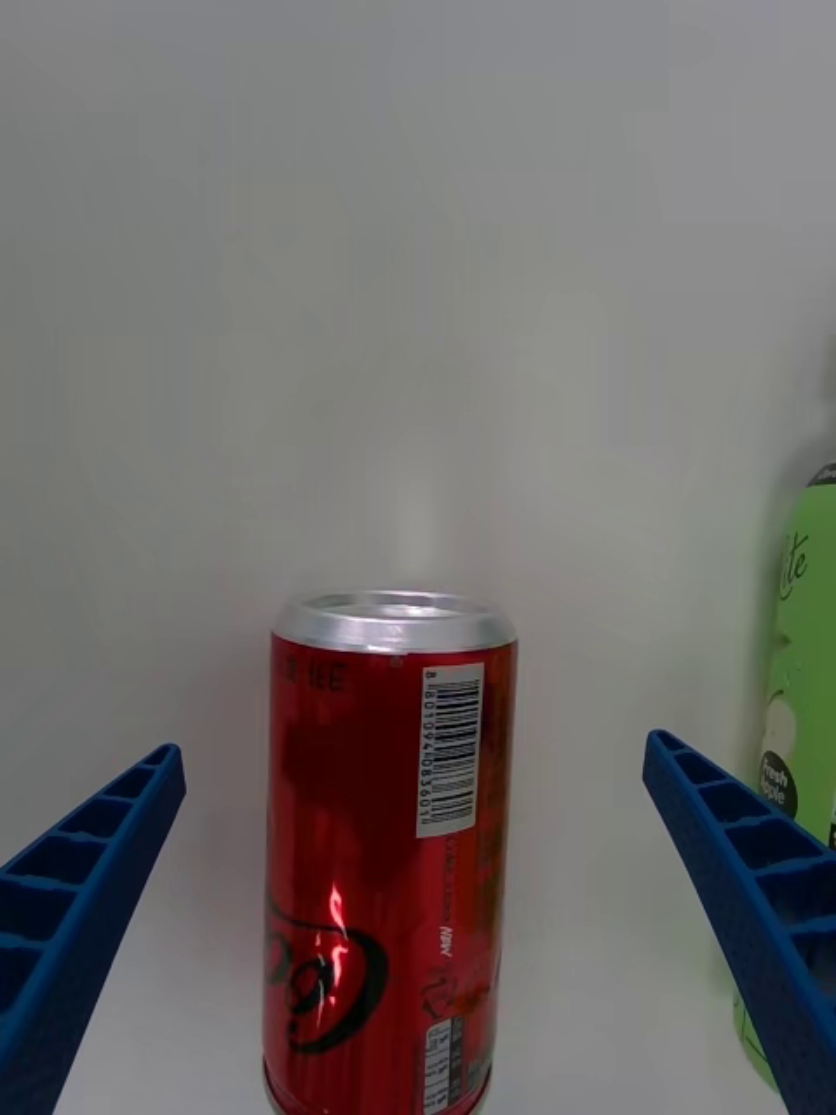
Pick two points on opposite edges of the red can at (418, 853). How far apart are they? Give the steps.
Physical size ~ 4.9 cm
Edges: (267, 850), (506, 856)
Size in pixels = sqrt((506 - 267)**2 + (856 - 850)**2) = 239 px
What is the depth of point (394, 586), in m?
0.176
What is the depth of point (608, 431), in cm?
18.8
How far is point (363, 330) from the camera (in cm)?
16.9
